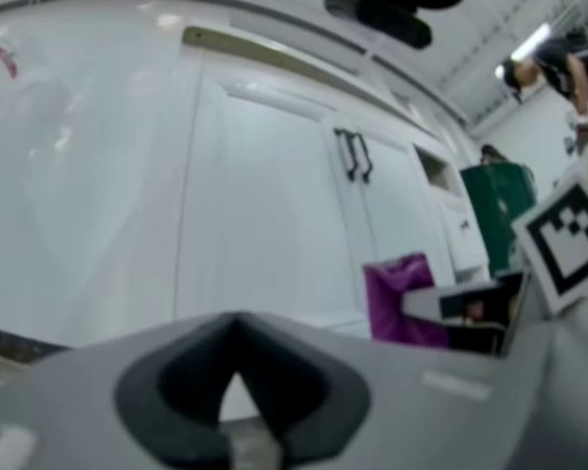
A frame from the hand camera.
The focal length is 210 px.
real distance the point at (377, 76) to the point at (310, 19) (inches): 38.3
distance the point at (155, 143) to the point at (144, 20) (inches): 68.4
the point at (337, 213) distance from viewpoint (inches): 13.2
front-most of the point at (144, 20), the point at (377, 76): point at (144, 20)
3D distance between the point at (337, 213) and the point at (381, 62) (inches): 121.2
